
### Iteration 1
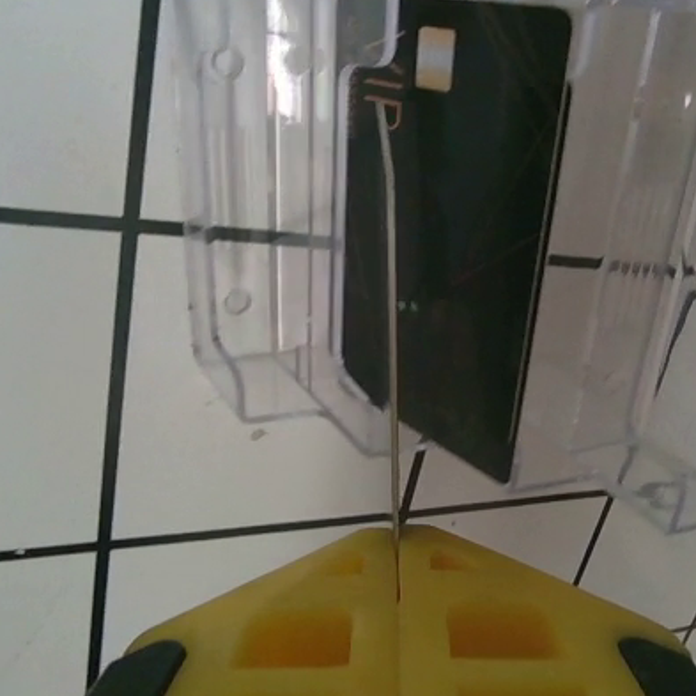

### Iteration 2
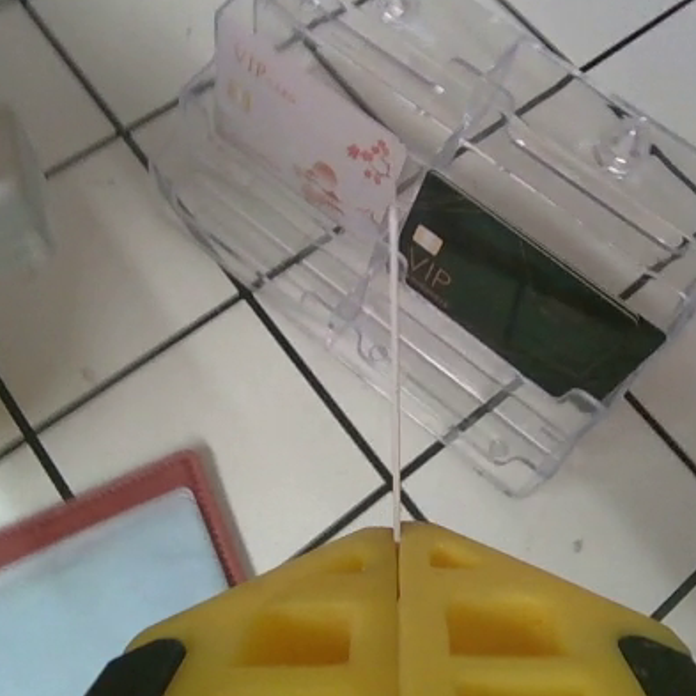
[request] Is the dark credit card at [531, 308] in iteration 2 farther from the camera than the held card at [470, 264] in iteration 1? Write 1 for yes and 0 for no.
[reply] 1
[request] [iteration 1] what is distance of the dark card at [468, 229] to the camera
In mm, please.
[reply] 135 millimeters
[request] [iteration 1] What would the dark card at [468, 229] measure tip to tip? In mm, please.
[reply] 91 millimeters
